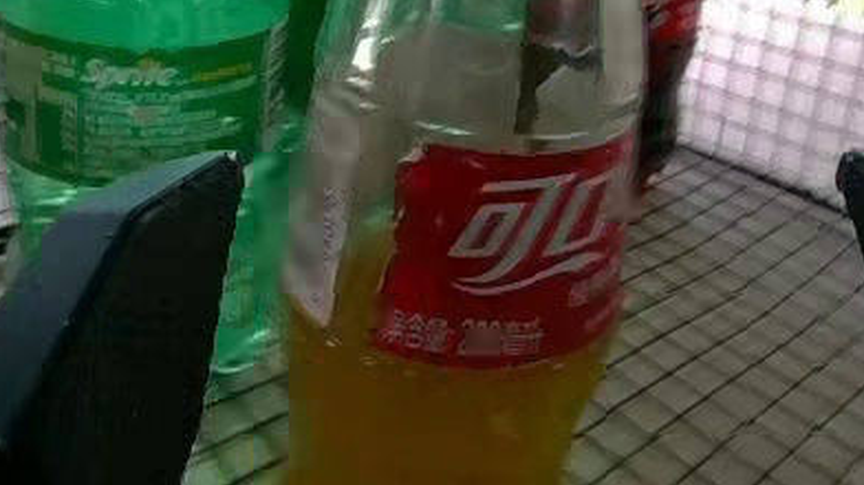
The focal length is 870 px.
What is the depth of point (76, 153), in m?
0.17
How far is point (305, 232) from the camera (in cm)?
13.9
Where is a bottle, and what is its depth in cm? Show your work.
Location: (452, 259)
Edges: (311, 104), (631, 133)
Size in pixels = sqrt((631 - 311)^2 + (133 - 104)^2) = 321 px
Actual size: about 5.0 cm
Depth = focal length * actual size / size in pixels = 870 * 5.0 / 321 = 13.6 cm
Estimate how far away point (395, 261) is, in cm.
12.8
